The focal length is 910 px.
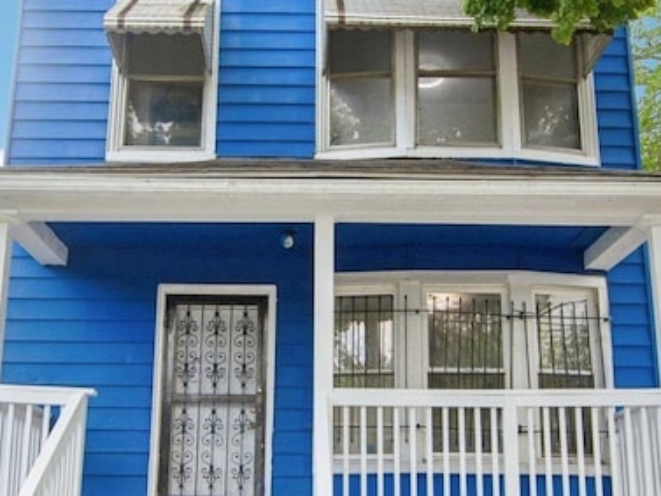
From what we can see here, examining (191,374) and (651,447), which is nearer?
(651,447)

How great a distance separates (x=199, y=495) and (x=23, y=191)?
2800 mm

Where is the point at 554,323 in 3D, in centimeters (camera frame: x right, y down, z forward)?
(190, 64, 772)

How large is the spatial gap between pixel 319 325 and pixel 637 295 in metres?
3.20

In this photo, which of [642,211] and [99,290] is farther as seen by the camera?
[99,290]

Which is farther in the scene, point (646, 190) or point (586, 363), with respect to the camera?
point (586, 363)

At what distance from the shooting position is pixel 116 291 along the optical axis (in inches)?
302

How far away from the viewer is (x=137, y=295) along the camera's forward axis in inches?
301

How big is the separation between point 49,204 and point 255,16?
3.09m

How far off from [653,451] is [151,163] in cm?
458

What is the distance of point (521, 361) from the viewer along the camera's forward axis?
7.57 metres

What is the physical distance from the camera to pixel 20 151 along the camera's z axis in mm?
8043

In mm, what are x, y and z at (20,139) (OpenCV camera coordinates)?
(-2738, -958, 8076)

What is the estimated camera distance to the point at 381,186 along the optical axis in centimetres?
618

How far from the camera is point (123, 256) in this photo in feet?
25.4

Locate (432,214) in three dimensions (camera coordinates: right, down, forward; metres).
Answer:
(0.72, -0.24, 6.49)

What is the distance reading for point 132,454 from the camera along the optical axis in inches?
286

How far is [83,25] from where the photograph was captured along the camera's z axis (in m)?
8.45

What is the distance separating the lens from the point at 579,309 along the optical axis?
7794 mm

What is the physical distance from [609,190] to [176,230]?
3257 millimetres

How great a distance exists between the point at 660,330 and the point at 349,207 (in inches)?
90.9
